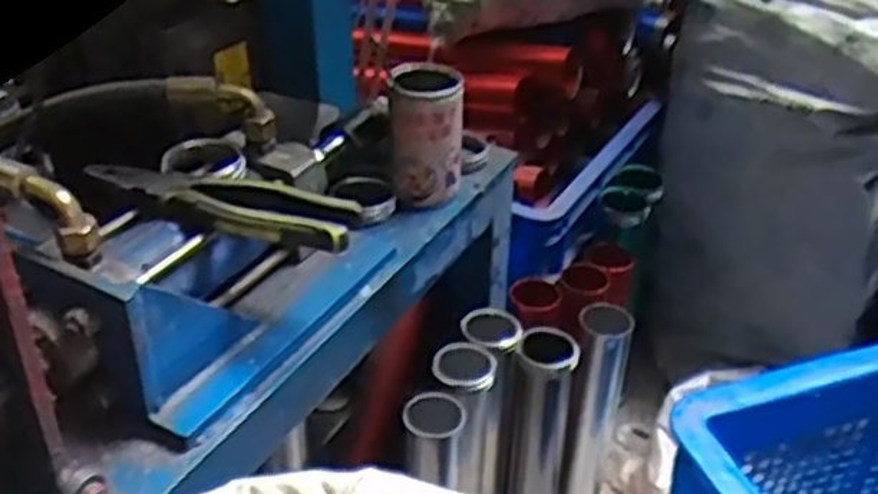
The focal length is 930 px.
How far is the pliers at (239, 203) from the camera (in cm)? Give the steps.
Opposite edges: (83, 170), (348, 228)
True size across the view ≈ 19.0 cm
Size in pixels = sqrt((348 - 83)^2 + (228 - 170)^2) = 271 px
Depth = focal length * true size / size in pixels = 930 * 19.0 / 271 = 65.2 cm
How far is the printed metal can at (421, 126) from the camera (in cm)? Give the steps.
Opposite edges: (425, 61), (425, 207)
True size across the view ≈ 12.9 cm
Size in pixels = 207 - 61 = 146 px
Depth = focal length * true size / size in pixels = 930 * 12.9 / 146 = 82.2 cm
